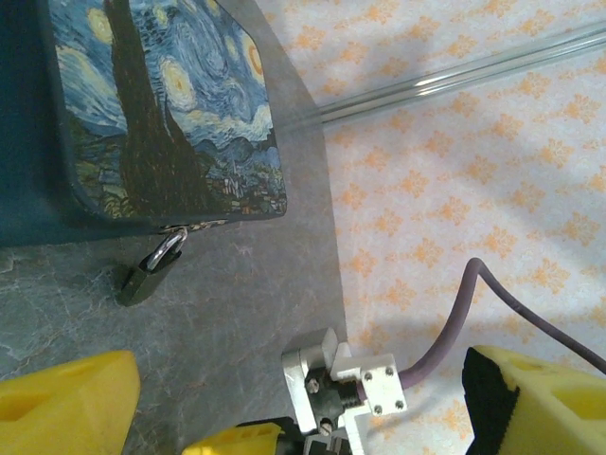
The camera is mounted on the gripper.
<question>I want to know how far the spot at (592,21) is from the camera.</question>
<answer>It's roughly 0.654 m from the lens.</answer>
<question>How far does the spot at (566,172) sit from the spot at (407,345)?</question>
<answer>~0.414 m</answer>
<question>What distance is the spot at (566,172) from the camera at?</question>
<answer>It's about 0.647 m away.</answer>
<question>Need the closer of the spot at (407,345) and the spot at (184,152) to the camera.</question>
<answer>The spot at (184,152) is the nearer one.</answer>
